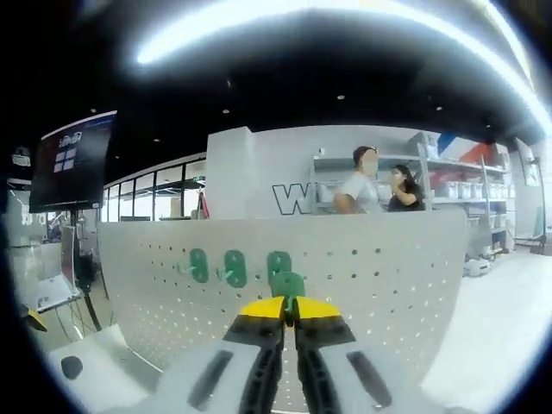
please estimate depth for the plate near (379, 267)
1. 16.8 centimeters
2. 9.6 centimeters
1. 16.8 centimeters

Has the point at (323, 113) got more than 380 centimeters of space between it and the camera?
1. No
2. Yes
1. No

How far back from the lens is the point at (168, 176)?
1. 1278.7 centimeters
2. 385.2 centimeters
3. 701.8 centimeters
2. 385.2 centimeters

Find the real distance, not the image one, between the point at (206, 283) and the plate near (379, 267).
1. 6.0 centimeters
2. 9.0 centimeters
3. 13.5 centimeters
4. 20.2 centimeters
4. 20.2 centimeters

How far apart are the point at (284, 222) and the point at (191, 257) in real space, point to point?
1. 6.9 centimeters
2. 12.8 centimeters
2. 12.8 centimeters

